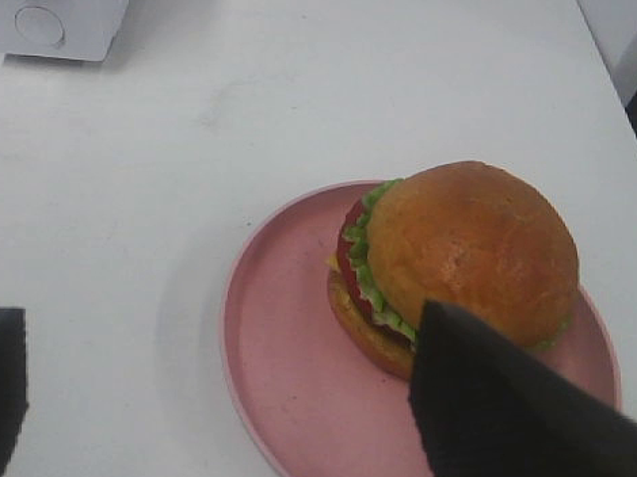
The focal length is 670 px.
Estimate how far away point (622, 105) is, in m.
0.58
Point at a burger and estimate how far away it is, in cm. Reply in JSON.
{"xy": [462, 235], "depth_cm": 30.6}
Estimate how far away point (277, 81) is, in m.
0.54
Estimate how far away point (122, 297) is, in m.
0.41
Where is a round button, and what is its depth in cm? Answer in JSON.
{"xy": [38, 25], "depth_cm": 49.9}
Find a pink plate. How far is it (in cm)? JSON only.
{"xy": [327, 418], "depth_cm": 35.4}
